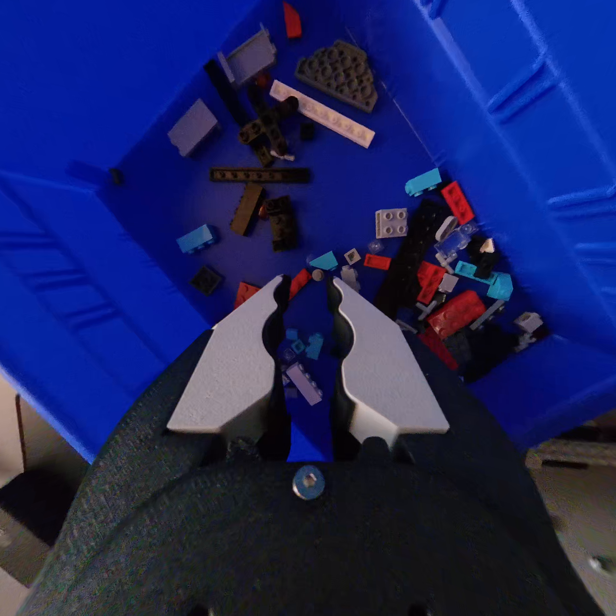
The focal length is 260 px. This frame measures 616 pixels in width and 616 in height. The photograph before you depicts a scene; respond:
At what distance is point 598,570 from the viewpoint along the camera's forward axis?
20.2 centimetres

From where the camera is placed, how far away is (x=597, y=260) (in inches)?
4.13

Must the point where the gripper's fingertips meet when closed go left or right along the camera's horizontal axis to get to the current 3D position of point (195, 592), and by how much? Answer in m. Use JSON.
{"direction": "left", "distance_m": 0.017}

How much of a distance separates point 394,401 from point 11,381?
134 mm

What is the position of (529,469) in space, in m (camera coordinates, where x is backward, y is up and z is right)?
(-0.194, -0.121, 0.166)

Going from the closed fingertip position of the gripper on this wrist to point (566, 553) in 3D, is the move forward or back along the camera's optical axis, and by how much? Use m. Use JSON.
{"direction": "forward", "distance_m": 0.056}

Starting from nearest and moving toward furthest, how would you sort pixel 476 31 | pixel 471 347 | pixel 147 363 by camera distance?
1. pixel 476 31
2. pixel 147 363
3. pixel 471 347

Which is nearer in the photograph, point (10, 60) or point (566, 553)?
point (10, 60)

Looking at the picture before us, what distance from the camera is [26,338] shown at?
0.104 metres

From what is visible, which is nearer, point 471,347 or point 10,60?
point 10,60

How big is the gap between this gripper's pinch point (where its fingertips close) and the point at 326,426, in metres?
0.119

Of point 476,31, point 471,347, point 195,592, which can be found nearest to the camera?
point 195,592

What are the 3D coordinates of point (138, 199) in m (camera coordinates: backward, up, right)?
(-0.176, 0.074, -0.116)

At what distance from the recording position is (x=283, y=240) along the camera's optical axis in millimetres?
161

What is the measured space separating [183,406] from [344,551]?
49 mm

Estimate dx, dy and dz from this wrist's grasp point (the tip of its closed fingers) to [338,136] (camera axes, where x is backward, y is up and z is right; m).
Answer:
(-0.002, 0.086, 0.018)

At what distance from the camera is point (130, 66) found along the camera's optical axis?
0.427 feet

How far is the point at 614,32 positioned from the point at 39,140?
0.734ft

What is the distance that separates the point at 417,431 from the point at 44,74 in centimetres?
19.9

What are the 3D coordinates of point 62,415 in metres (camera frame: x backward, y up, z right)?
(-0.098, -0.041, -0.094)

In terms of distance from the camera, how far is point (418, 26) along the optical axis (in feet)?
0.343

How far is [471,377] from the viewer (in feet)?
0.573

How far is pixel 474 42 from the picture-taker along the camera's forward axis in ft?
0.302

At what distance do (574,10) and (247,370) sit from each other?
0.427ft

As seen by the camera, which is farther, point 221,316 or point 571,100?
point 221,316

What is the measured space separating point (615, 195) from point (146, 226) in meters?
0.235

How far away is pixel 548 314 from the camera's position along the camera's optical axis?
0.153 meters
